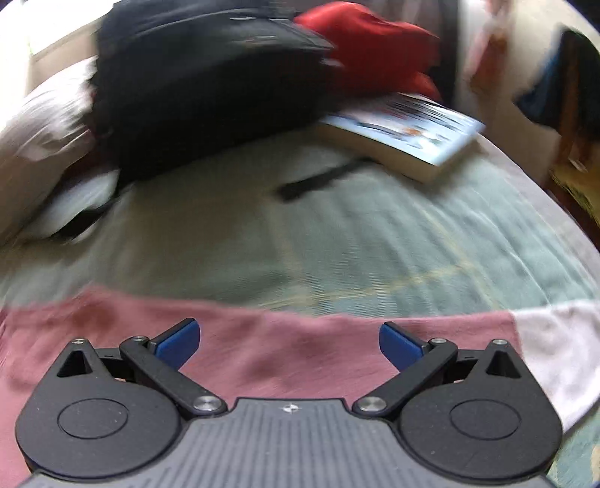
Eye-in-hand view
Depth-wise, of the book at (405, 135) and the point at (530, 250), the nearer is the point at (530, 250).
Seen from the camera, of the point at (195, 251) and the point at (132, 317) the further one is the point at (195, 251).
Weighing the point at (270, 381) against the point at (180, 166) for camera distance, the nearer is the point at (270, 381).
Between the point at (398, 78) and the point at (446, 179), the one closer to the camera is the point at (446, 179).
